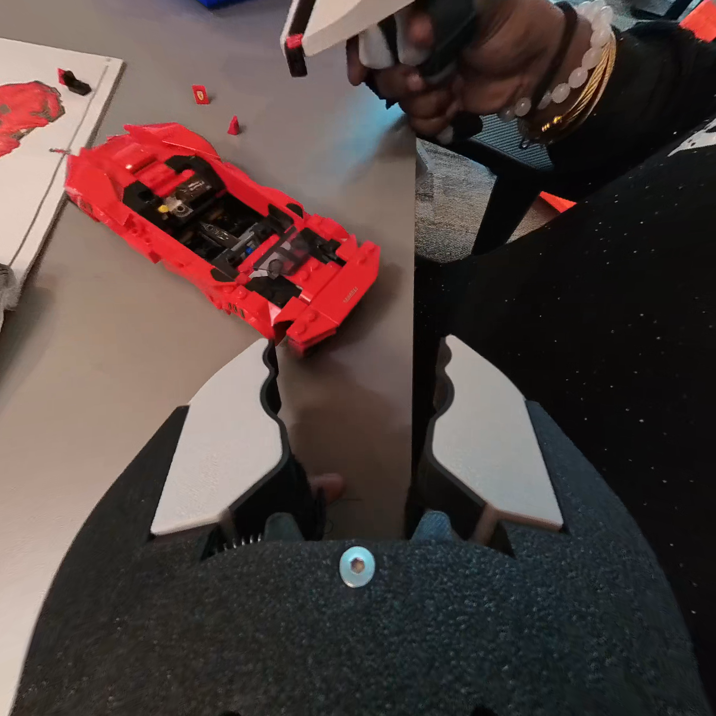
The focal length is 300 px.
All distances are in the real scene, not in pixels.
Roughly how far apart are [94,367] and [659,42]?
1.376 ft

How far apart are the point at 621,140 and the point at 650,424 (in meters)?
0.249

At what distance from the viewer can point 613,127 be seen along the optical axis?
23.2 cm

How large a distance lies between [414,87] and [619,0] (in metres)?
3.495

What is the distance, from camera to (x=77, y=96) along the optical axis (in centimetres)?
19.1

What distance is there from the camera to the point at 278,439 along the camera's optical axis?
78mm

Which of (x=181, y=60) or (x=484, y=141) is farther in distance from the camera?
(x=484, y=141)

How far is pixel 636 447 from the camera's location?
0.124 metres

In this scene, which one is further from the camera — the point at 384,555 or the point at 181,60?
the point at 181,60

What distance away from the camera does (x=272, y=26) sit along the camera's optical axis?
25.0cm

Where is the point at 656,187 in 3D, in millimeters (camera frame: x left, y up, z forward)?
(-167, 95, 168)

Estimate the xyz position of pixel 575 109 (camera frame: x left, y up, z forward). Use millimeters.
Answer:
(-156, 179, 216)

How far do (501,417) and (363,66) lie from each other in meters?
0.219

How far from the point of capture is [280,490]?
0.235ft

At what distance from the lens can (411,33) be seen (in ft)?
0.489

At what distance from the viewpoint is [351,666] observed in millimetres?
40

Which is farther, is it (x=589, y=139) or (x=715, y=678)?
(x=589, y=139)

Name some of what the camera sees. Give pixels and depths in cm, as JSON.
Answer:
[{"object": "red lego car", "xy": [217, 232], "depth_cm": 16.0}, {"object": "grey table", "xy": [116, 387], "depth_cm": 13.7}]
